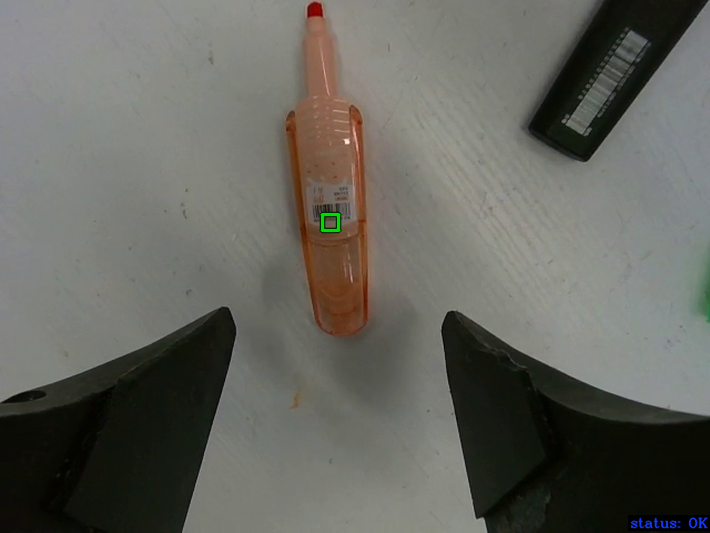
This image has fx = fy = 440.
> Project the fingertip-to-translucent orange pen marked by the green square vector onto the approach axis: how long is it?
2.9 cm.
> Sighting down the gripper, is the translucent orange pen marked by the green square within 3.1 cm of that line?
Yep.
